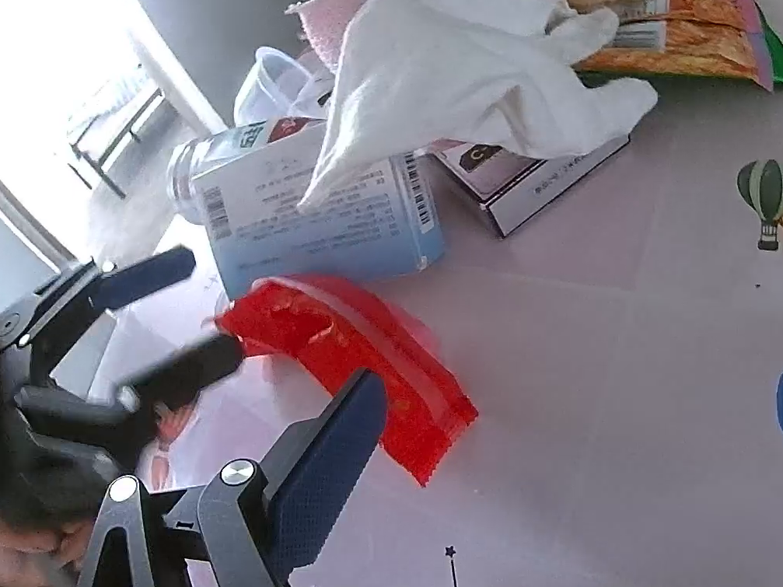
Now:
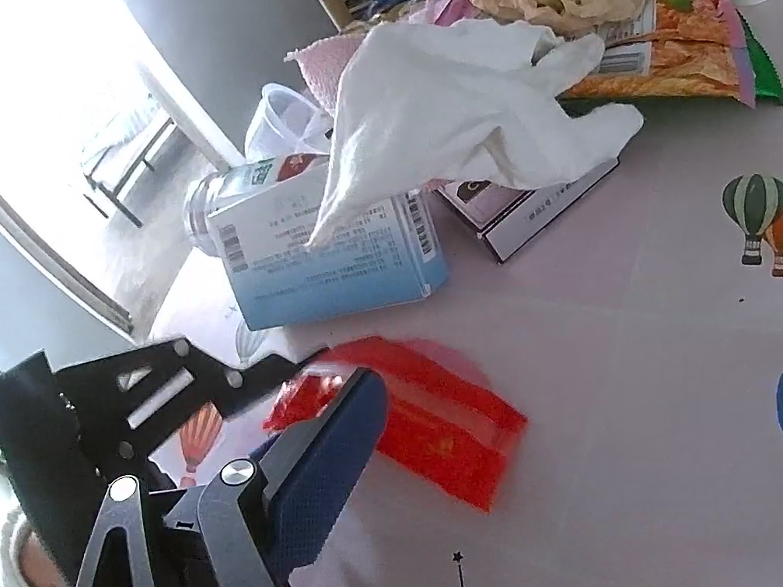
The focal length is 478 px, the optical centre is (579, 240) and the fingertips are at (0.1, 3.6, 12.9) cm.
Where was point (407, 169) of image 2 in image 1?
[414, 126]
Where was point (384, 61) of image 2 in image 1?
[394, 16]
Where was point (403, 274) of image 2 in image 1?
[398, 245]
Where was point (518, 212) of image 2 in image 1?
[524, 184]
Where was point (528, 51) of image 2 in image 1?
[542, 19]
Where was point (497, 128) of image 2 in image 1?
[515, 87]
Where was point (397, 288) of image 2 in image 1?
[391, 259]
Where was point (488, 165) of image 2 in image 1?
[501, 129]
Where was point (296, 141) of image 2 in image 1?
[289, 105]
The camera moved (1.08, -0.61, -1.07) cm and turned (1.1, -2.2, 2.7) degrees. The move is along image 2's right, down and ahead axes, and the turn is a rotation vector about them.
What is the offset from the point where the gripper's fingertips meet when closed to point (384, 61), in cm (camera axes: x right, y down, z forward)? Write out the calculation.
In image 1: (394, 16)
Lens distortion: too large to triangulate
Depth ~ 15.7 cm
Right of the camera ~ -7.2 cm
Down from the camera ~ -6.6 cm
Offset = (right, down, depth) - fingertips = (-7.2, -6.6, 15.7) - (0.1, 3.6, 12.9) = (-7.3, -10.2, 2.8) cm
If I closed now, would that point be between the fingertips? no
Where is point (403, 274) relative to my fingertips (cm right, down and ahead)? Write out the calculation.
In image 1: (398, 245)
Lens distortion: too large to triangulate
Depth ~ 21.1 cm
Right of the camera ~ -8.2 cm
Down from the camera ~ 1.6 cm
Offset = (right, down, depth) - fingertips = (-8.2, 1.6, 21.1) - (0.1, 3.6, 12.9) = (-8.3, -2.0, 8.2) cm
If I closed now, would that point be between the fingertips? no
